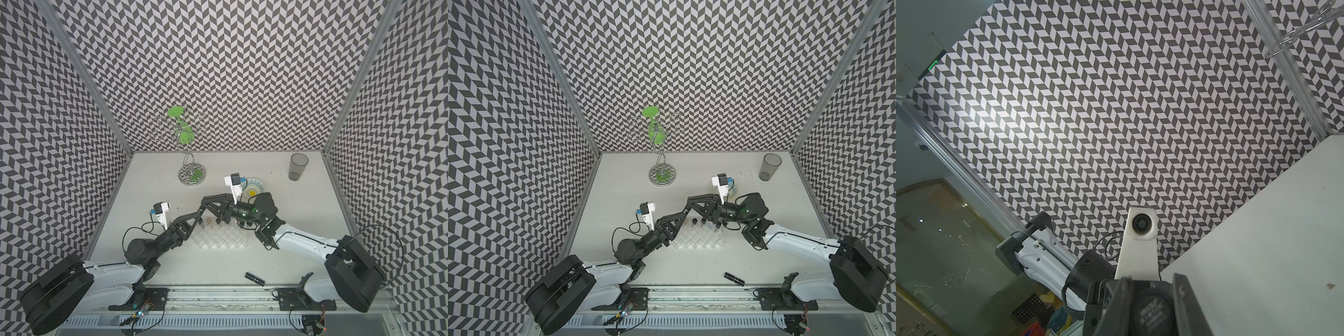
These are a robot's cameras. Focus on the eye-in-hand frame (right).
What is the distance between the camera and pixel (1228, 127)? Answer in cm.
58.2 centimetres
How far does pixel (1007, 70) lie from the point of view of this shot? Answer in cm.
59.3 centimetres
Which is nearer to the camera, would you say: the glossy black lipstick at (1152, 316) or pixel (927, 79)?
the glossy black lipstick at (1152, 316)
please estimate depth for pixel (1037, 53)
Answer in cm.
57.9 centimetres
